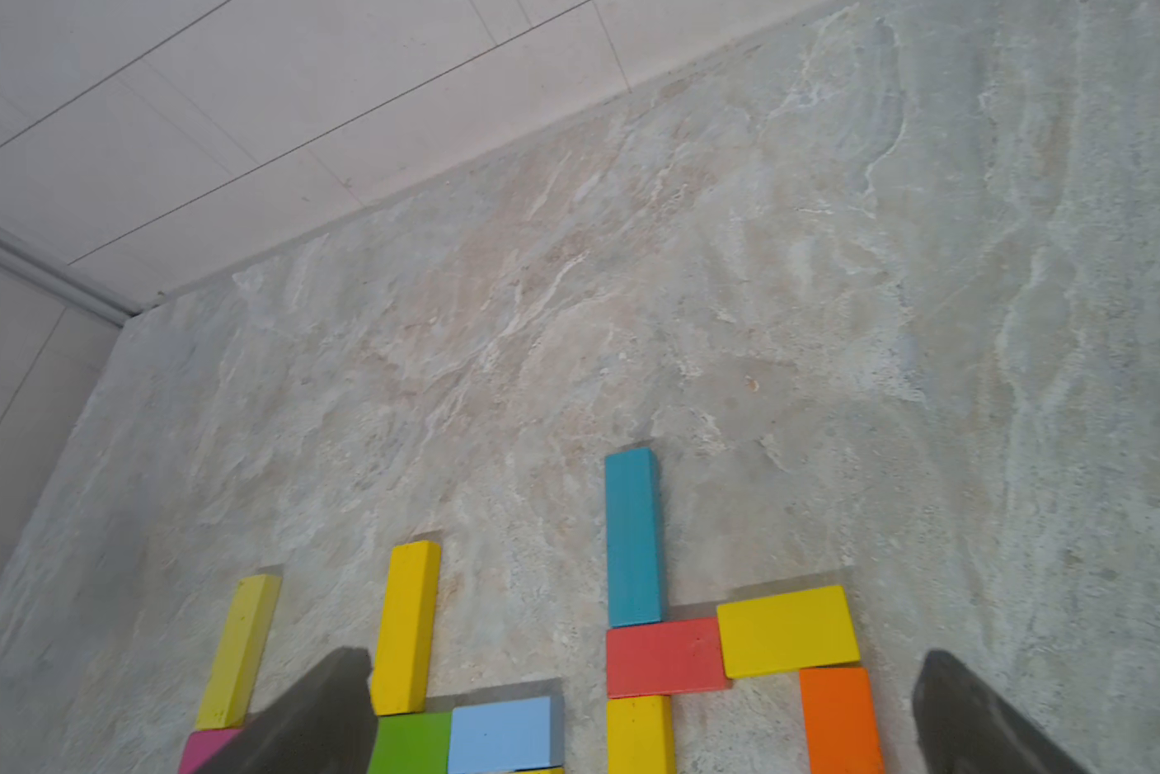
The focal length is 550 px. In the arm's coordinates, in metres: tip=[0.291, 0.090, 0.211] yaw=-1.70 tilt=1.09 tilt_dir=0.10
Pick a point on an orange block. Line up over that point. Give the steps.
Orange block: pixel (838, 703)
Where the gripper would land: (811, 719)
Offset right in the image ≈ 0.012 m
Offset up in the image ≈ 0.006 m
Image right, in the arm's axes = (cos(yaw), sin(yaw)) = (cos(-1.70), sin(-1.70)) = (-0.129, -0.992)
Image up, in the arm's axes = (-sin(yaw), cos(yaw)) = (0.992, -0.129)
Move = offset right × image right + offset up × image up = 0.012 × (-0.129, -0.992) + 0.006 × (0.992, -0.129) = (0.004, -0.013) m
Target = tip + move = (0.291, 0.090) + (0.004, -0.013) = (0.295, 0.077) m
Length of the move = √(0.004² + (-0.013)²) = 0.014 m
Lined up before moving (within 0.02 m)? 0.014 < 0.02, so yes
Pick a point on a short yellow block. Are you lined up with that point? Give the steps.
Short yellow block: pixel (399, 682)
Where the gripper would land: (811, 719)
Offset right in the image ≈ -0.232 m
Offset up in the image ≈ 0.017 m
Image right, in the arm's axes = (cos(yaw), sin(yaw)) = (cos(-1.70), sin(-1.70)) = (-0.129, -0.992)
Image up, in the arm's axes = (-sin(yaw), cos(yaw)) = (0.992, -0.129)
Move = offset right × image right + offset up × image up = -0.232 × (-0.129, -0.992) + 0.017 × (0.992, -0.129) = (0.047, 0.228) m
Target = tip + move = (0.291, 0.090) + (0.047, 0.228) = (0.338, 0.318) m
Length of the move = √(0.047² + 0.228²) = 0.233 m
Lined up (within 0.02 m)? 0.233 ≥ 0.02, so no
